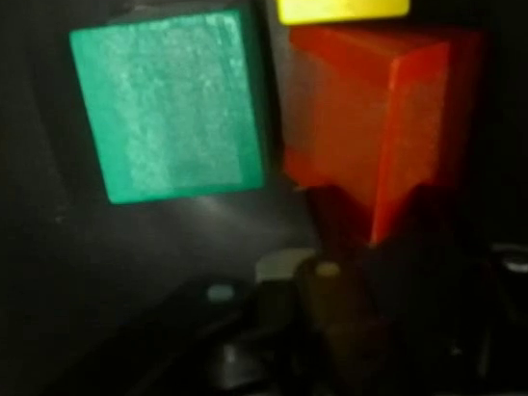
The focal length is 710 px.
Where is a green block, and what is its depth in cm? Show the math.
Pixel: (171, 73)
Opposite edges: (161, 11), (184, 196)
Apparent size = √((184 - 161)² + (196 - 11)²) = 186 px
True size ≈ 4.4 cm
Distance from the camera = focal length · true size / apparent size = 710 · 4.4 / 186 = 16.8 cm
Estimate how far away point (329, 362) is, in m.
0.093
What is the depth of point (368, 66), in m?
0.148
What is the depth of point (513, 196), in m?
0.181
